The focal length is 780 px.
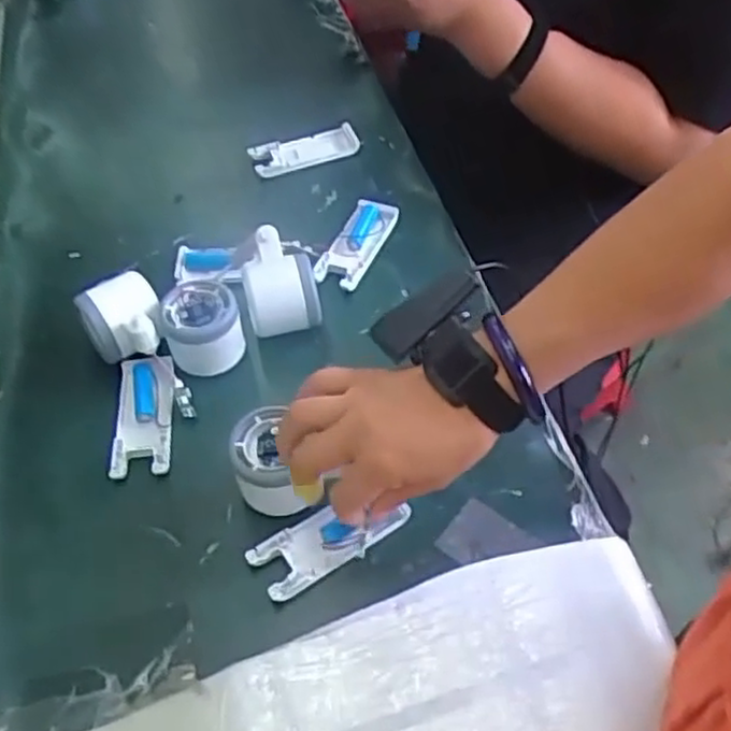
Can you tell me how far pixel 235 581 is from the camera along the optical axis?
49.9cm

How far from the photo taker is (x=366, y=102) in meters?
0.822

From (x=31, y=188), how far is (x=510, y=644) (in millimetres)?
604

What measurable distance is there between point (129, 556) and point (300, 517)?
0.117 metres

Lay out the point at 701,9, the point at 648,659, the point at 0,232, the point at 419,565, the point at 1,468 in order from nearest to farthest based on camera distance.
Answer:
1. the point at 648,659
2. the point at 419,565
3. the point at 1,468
4. the point at 0,232
5. the point at 701,9

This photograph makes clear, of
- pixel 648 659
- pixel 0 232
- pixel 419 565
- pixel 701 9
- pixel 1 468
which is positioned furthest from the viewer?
pixel 701 9

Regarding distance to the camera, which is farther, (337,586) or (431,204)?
(431,204)

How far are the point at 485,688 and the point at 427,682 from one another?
3.3 centimetres

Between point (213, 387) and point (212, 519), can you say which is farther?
point (213, 387)

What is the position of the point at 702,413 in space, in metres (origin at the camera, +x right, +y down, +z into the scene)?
(0.588, 0.083, 1.367)

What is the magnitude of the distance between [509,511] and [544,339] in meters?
0.154

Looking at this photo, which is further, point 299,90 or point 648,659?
point 299,90

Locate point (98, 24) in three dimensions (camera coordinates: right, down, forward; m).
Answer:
(-0.340, -0.435, 0.998)

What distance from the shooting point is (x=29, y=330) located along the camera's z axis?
651mm

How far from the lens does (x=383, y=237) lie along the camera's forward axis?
2.252 ft

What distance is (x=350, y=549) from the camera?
0.502 m

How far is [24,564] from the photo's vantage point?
0.513 meters

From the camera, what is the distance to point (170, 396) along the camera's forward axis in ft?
1.903

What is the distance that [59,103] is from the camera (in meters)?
0.886

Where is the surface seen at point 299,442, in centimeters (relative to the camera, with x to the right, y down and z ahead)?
(-4.0, 4.6, 47.3)

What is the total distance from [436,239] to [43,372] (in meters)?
0.354

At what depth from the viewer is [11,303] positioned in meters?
0.659

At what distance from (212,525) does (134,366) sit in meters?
0.152
